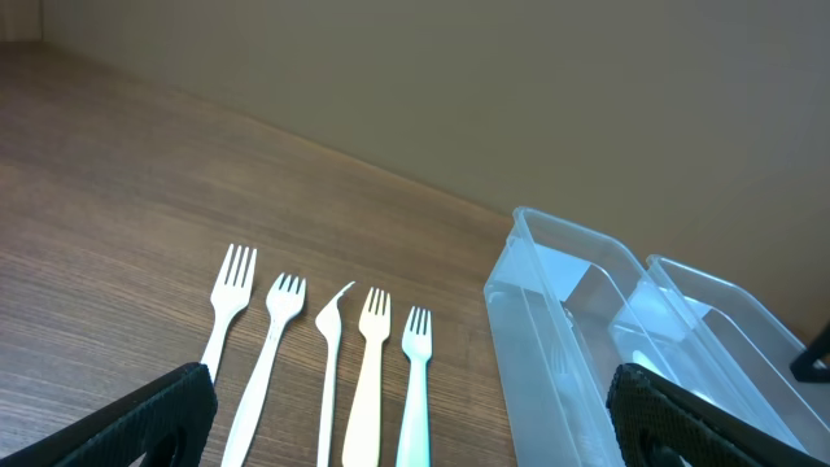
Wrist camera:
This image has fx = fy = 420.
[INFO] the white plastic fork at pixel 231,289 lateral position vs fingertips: 0.142 meters left.
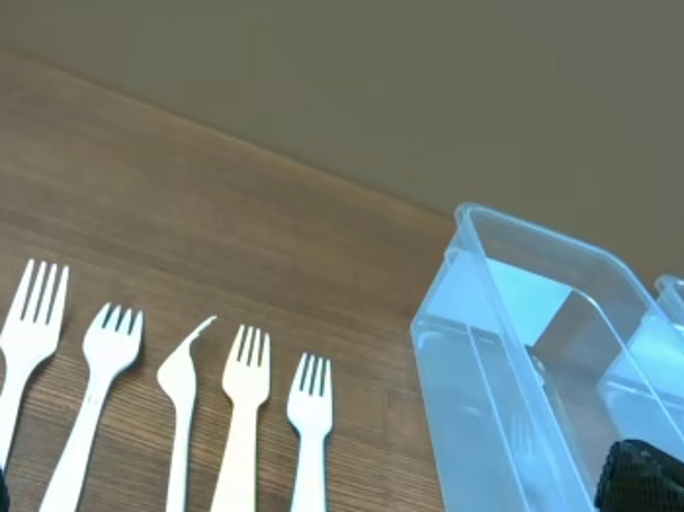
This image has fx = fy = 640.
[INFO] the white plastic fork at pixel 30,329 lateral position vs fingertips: 0.142 meters left.
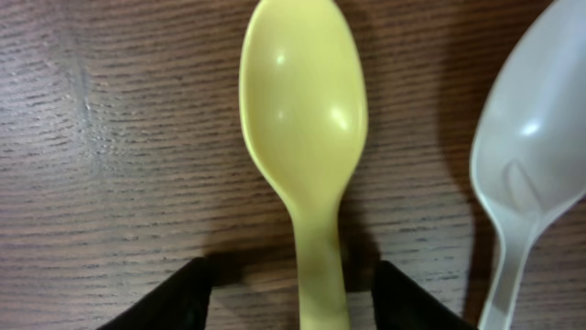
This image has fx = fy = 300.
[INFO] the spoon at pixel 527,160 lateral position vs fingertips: 0.066 meters right.
